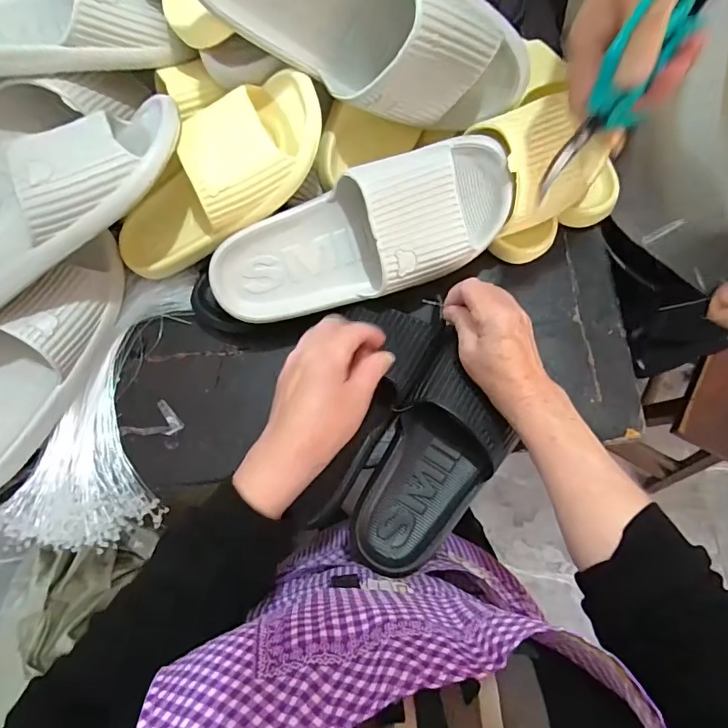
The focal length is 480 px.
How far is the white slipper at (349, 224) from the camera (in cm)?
44.2
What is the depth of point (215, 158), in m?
0.415
